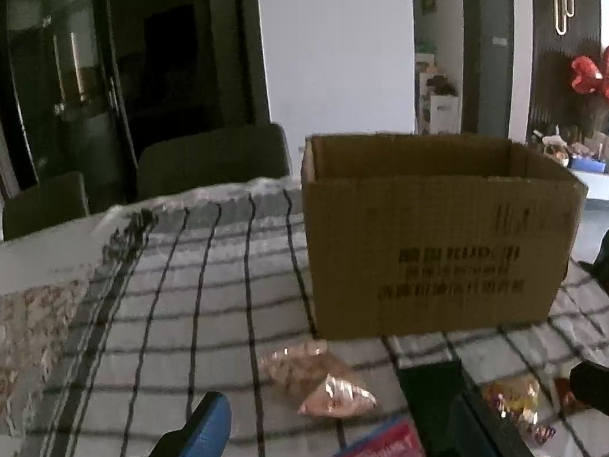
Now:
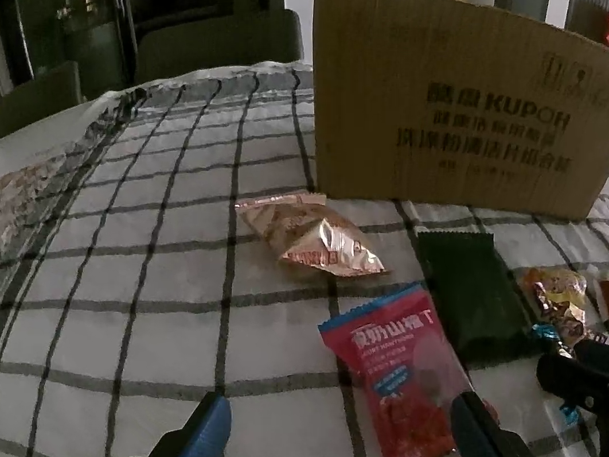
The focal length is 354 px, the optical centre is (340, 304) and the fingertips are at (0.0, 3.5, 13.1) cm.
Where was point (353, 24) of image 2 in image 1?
[336, 212]
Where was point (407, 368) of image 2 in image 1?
out of view
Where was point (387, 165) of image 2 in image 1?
[372, 313]
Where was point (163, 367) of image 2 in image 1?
out of view
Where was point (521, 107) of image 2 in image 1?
[477, 252]
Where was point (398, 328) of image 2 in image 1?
[386, 453]
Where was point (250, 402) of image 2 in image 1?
out of view
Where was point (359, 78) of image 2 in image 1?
[343, 255]
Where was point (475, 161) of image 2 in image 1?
[443, 299]
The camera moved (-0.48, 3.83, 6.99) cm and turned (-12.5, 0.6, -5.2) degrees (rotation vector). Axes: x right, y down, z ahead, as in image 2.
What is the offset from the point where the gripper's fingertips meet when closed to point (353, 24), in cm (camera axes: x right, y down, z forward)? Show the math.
Match in image 1: (336, 212)
Lens distortion: too large to triangulate
Depth ≈ 14.6 cm
Right of the camera ≈ 0.7 cm
Down from the camera ≈ -15.0 cm
From the fingertips = (right, down, depth) − fingertips = (0.7, -15.0, 14.6) − (0.0, 3.5, 13.1) = (0.7, -18.5, 1.5) cm
Between the fingers? no
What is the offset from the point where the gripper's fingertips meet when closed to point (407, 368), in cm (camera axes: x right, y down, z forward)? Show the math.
Match in image 1: out of view, so can't triangulate
Depth ≈ 14.4 cm
Right of the camera = (x − centre x) × depth ÷ focal length = (407 − 340) × 14.4 ÷ 354 = 2.7 cm
Down from the camera = (y − centre y) × depth ÷ focal length = (368 − 304) × 14.4 ÷ 354 = 2.6 cm
From the fingertips = (right, down, depth) − fingertips = (2.7, 2.6, 14.4) − (0.0, 3.5, 13.1) = (2.7, -0.9, 1.3) cm
Between the fingers? maybe
